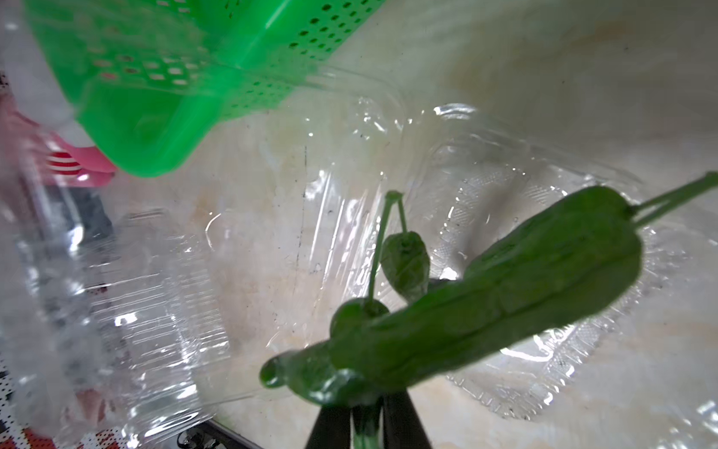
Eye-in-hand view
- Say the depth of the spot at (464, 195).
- 16.9 cm
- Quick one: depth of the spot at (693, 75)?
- 11.4 cm
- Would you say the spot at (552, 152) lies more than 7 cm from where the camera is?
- Yes
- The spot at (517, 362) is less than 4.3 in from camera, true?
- No
